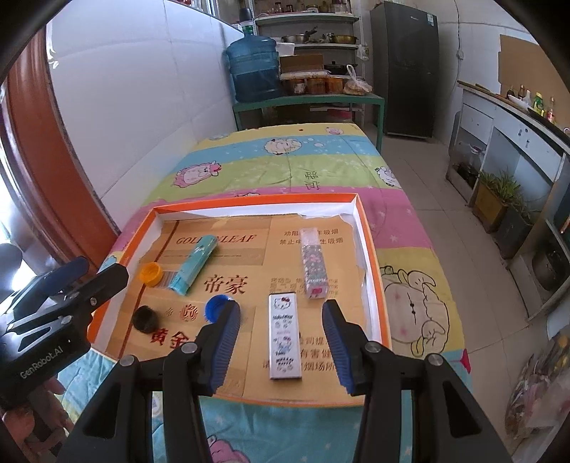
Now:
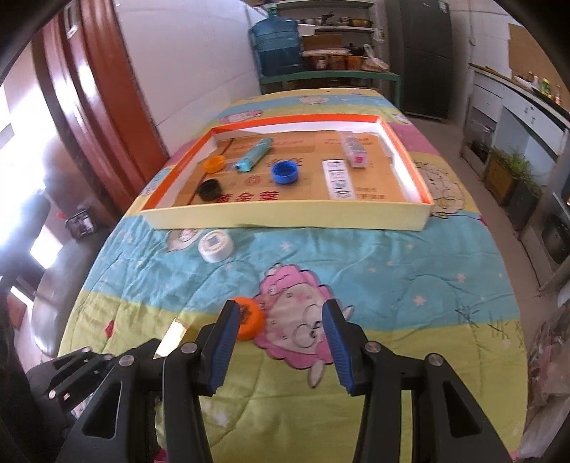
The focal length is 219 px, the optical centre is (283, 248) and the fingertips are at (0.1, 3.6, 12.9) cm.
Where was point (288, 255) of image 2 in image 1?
[222, 429]
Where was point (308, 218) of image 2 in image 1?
[242, 394]
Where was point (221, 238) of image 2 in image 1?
[158, 403]
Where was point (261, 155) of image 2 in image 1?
[201, 266]
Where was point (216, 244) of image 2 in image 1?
[155, 408]
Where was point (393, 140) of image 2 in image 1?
[369, 242]
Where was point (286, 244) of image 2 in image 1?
[219, 418]
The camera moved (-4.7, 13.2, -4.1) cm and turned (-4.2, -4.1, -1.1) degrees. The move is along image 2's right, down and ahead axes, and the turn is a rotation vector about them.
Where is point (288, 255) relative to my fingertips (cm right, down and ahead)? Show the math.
Same point in image 1: (222, 429)
Lens distortion: too large to triangulate
Estimated depth ≈ 18.3 cm
Right of the camera = (x - centre x) * depth / focal length = (288 - 283) * 18.3 / 219 = 0.4 cm
Down from the camera = (y - centre y) * depth / focal length = (255 - 248) * 18.3 / 219 = 0.6 cm
From the fingertips = (right, down, depth) - fingertips = (0.4, 0.6, 18.3) - (0.1, 3.6, 12.9) = (0.3, -3.0, 5.4) cm
Would the fingertips close on that exact spot? no
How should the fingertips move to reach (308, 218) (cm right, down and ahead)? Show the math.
Same point in image 1: (242, 394)
Lens distortion: too large to triangulate
Estimated depth ≈ 18.8 cm
Right of the camera = (x - centre x) * depth / focal length = (308 - 283) * 18.8 / 219 = 2.1 cm
Down from the camera = (y - centre y) * depth / focal length = (218 - 248) * 18.8 / 219 = -2.6 cm
From the fingertips = (right, down, depth) - fingertips = (2.1, -2.6, 18.8) - (0.1, 3.6, 12.9) = (2.0, -6.2, 5.9) cm
Would the fingertips close on that exact spot? no
